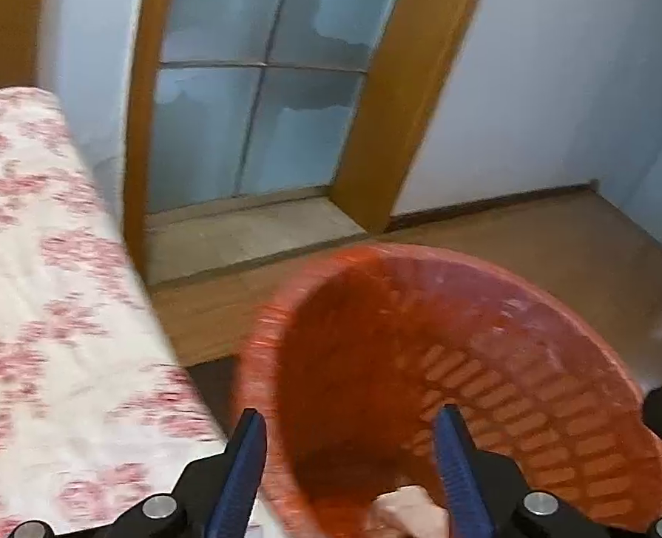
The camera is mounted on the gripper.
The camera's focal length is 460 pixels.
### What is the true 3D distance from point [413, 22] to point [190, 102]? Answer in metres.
0.80 metres

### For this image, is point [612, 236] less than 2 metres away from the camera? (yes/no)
No

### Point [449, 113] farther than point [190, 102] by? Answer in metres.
0.34 metres

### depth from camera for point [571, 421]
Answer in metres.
0.31 metres

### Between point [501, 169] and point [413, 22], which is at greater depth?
Point [501, 169]

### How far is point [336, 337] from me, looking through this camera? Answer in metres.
0.32 metres

